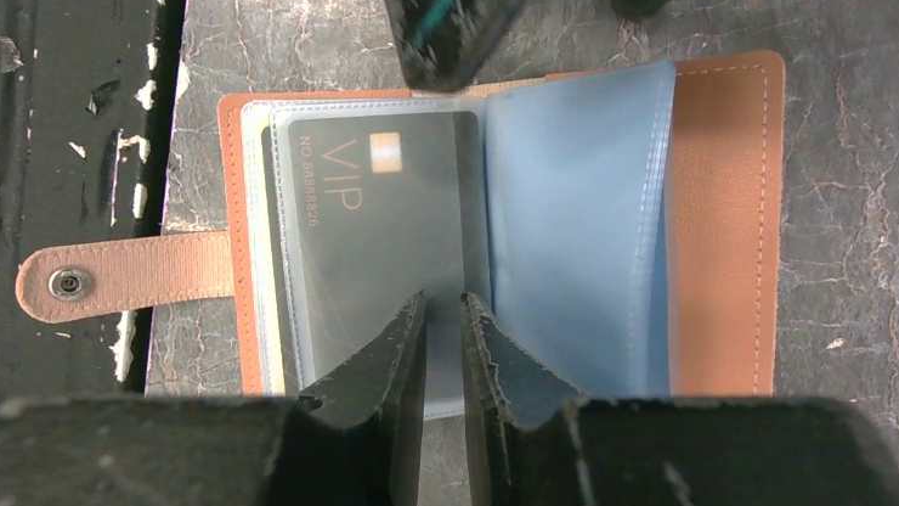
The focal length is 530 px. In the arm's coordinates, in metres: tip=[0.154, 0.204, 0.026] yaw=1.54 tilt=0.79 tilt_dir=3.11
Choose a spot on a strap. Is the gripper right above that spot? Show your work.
Strap: pixel (80, 281)
Spot straight below the gripper: (442, 300)
Offset right in the picture: about -0.102 m
Offset up in the picture: about 0.007 m
Picture right, in the arm's axes = (cos(yaw), sin(yaw)) = (cos(1.54), sin(1.54)) = (0.031, 1.000)
Picture up, in the arm's axes = (-sin(yaw), cos(yaw)) = (-1.000, 0.031)
Move = offset right * picture right + offset up * picture up = -0.102 * (0.031, 1.000) + 0.007 * (-1.000, 0.031) = (-0.010, -0.102) m
Target = tip + move = (0.154, 0.204) + (-0.010, -0.102) = (0.144, 0.102) m
Length of the move = sqrt((-0.010)^2 + (-0.102)^2) = 0.102 m
Lined up (within 0.02 m)? 0.102 >= 0.02, so no
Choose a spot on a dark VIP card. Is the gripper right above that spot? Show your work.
Dark VIP card: pixel (388, 192)
Spot straight below the gripper: (442, 300)
Offset right in the picture: about -0.015 m
Offset up in the picture: about 0.032 m
Picture right, in the arm's axes = (cos(yaw), sin(yaw)) = (cos(1.54), sin(1.54)) = (0.031, 1.000)
Picture up, in the arm's axes = (-sin(yaw), cos(yaw)) = (-1.000, 0.031)
Move = offset right * picture right + offset up * picture up = -0.015 * (0.031, 1.000) + 0.032 * (-1.000, 0.031) = (-0.032, -0.014) m
Target = tip + move = (0.154, 0.204) + (-0.032, -0.014) = (0.122, 0.190) m
Length of the move = sqrt((-0.032)^2 + (-0.014)^2) = 0.035 m
Lined up (within 0.02 m)? 0.035 >= 0.02, so no
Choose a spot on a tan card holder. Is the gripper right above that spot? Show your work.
Tan card holder: pixel (141, 273)
Spot straight below the gripper: (442, 300)
Offset right in the picture: about -0.092 m
Offset up in the picture: about 0.008 m
Picture right, in the arm's axes = (cos(yaw), sin(yaw)) = (cos(1.54), sin(1.54)) = (0.031, 1.000)
Picture up, in the arm's axes = (-sin(yaw), cos(yaw)) = (-1.000, 0.031)
Move = offset right * picture right + offset up * picture up = -0.092 * (0.031, 1.000) + 0.008 * (-1.000, 0.031) = (-0.011, -0.092) m
Target = tip + move = (0.154, 0.204) + (-0.011, -0.092) = (0.143, 0.112) m
Length of the move = sqrt((-0.011)^2 + (-0.092)^2) = 0.093 m
Lined up (within 0.02 m)? 0.093 >= 0.02, so no
